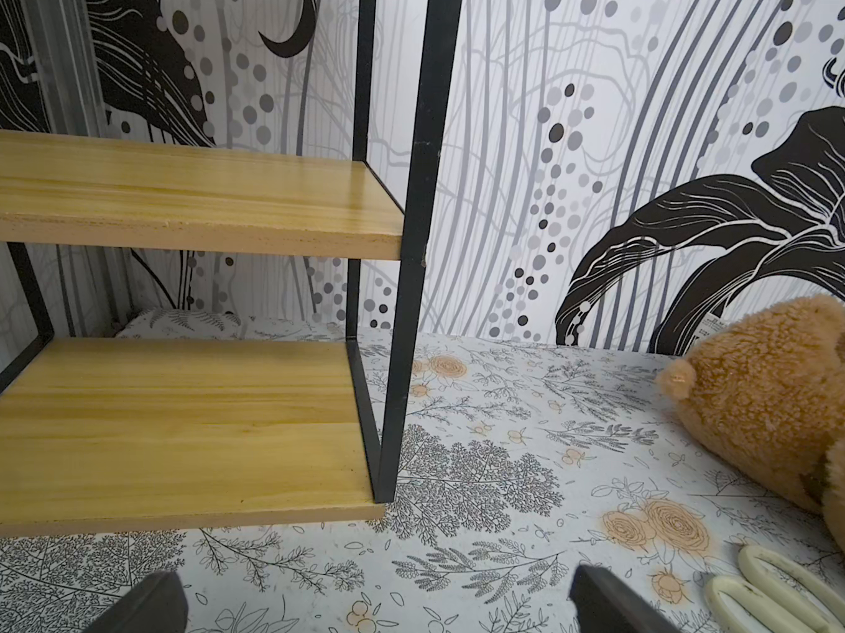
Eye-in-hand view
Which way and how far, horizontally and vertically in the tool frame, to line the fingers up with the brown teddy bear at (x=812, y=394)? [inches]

12.0 to the right, 2.7 down

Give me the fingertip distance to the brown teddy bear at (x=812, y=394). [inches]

14.2

